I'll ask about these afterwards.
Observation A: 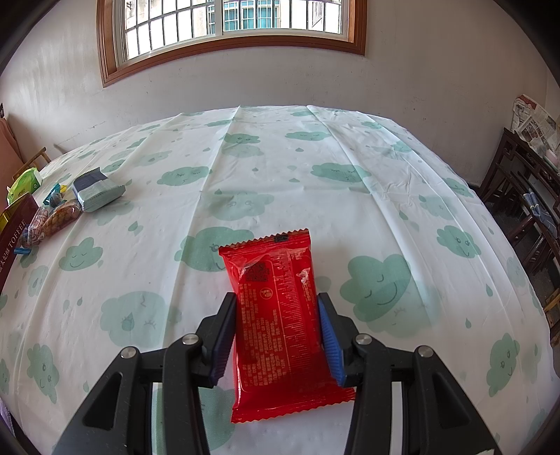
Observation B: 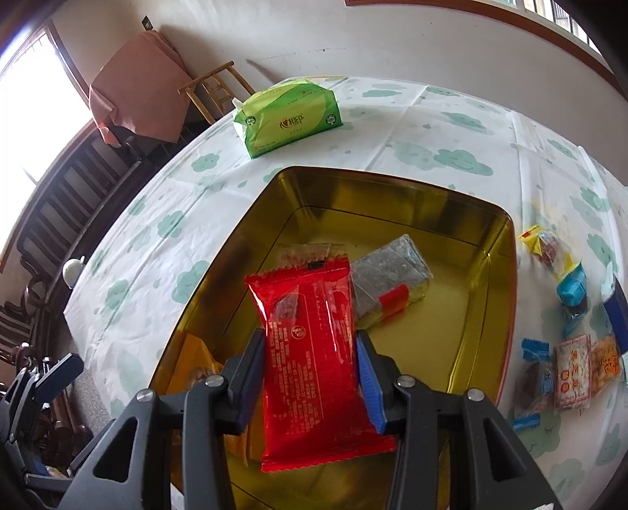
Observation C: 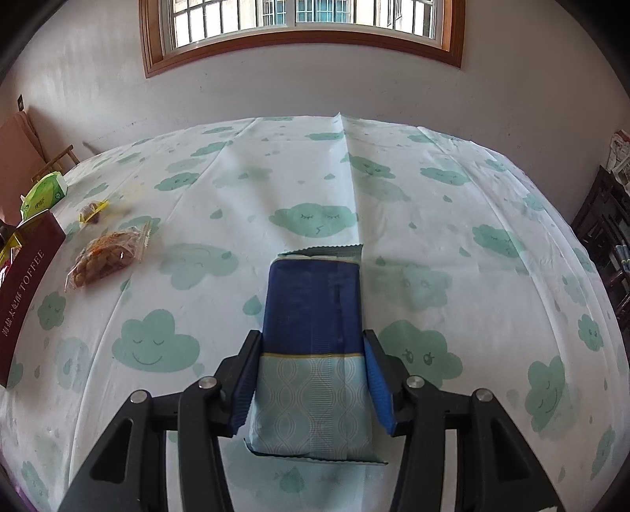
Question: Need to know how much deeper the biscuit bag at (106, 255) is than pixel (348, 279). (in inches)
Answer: 0.8 in

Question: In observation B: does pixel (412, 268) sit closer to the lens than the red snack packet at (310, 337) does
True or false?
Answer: false

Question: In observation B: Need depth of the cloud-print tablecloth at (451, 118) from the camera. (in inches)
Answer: 9.8 in

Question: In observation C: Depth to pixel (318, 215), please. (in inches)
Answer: 7.8 in

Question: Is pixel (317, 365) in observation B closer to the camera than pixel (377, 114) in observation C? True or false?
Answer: true

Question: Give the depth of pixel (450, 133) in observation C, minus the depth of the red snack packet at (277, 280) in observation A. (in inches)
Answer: 30.9 in

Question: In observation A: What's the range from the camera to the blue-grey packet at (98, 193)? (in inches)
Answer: 7.3 in

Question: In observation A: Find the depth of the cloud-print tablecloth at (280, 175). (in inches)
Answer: 8.9 in

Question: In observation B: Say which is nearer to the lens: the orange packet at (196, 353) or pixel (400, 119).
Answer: the orange packet at (196, 353)

